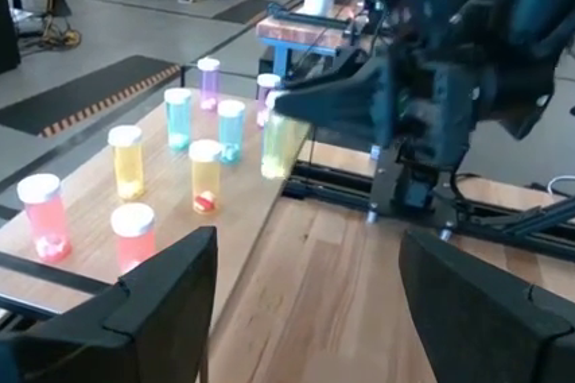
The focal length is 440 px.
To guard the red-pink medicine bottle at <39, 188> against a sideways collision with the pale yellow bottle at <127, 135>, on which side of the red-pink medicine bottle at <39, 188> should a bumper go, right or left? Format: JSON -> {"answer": "right"}
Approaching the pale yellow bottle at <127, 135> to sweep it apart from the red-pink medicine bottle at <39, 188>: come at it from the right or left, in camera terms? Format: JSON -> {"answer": "left"}
